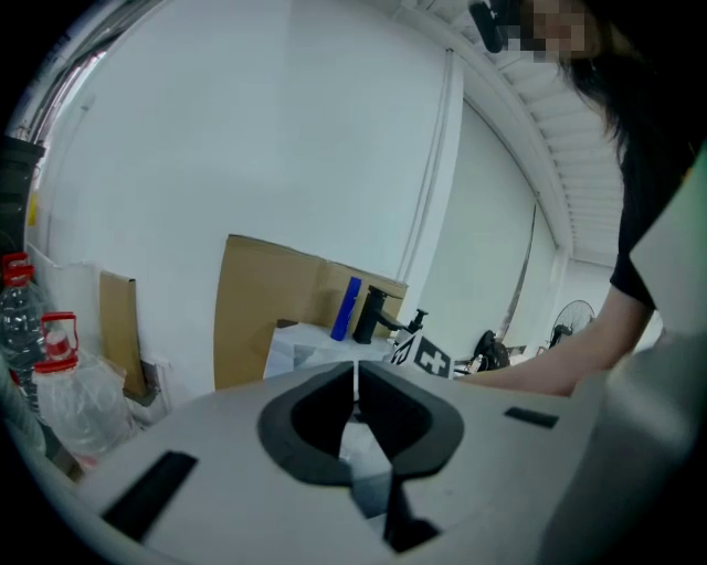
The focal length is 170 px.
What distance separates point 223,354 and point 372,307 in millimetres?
508

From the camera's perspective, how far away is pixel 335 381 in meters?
0.084

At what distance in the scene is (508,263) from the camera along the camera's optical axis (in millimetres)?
1242

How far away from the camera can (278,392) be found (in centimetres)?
6.3

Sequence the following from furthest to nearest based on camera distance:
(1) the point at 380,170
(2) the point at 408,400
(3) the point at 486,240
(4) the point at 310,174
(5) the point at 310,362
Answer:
(3) the point at 486,240
(1) the point at 380,170
(4) the point at 310,174
(5) the point at 310,362
(2) the point at 408,400

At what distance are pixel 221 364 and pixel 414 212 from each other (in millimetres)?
883

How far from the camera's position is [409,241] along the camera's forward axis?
0.598 m

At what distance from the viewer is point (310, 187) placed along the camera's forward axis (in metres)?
0.458

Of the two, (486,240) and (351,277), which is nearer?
(351,277)

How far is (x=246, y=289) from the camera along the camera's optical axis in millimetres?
434

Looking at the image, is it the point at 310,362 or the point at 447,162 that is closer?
the point at 310,362

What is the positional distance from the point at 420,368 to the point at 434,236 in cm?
57.9

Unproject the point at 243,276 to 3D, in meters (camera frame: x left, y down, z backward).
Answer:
(0.317, -0.011, -0.425)

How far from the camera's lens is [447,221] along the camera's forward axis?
852 mm

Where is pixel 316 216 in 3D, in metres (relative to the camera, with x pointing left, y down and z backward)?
(0.115, -0.193, -0.481)

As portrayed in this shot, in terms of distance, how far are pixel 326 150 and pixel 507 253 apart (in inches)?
66.14

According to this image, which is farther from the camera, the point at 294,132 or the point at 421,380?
the point at 294,132

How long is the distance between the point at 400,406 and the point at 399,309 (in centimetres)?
55.2

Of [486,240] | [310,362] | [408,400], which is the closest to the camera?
[408,400]

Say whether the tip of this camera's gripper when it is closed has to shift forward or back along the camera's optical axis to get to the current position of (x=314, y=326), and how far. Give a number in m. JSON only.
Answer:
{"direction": "forward", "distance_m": 0.376}

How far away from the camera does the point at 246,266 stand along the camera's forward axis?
0.424m

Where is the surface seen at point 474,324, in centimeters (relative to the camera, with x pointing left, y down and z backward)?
(-101.6, 38.2, -120.9)

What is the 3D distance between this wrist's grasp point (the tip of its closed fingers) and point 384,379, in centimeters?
3.1

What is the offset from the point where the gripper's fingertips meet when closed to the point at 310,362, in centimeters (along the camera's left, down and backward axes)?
(11.5, 15.0, -26.9)

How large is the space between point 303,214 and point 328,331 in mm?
359

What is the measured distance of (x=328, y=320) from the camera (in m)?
0.520

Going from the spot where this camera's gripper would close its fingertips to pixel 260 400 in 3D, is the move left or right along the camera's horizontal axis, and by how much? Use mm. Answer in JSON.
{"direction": "left", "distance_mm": 48}
